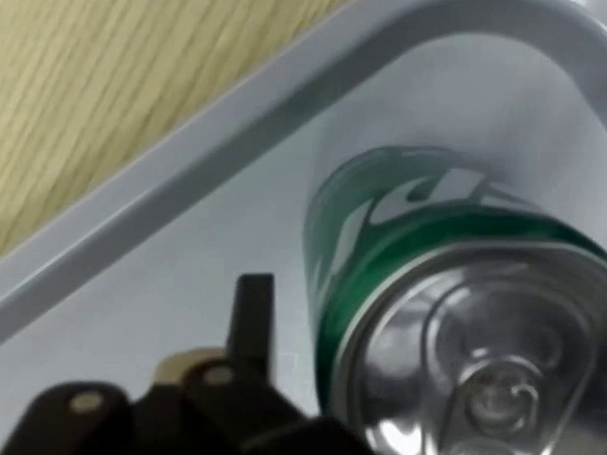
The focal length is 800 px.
Is it the case that the surface at (337,203) lies farther from the camera than the surface at (124,128)? True or false?
Answer: false
hey which is further back, the surface at (361,86) or the surface at (485,427)
Answer: surface at (361,86)
Could you estimate how far the surface at (396,298) is from the camera in cm? A rough figure will do. Just the number.
Answer: 13
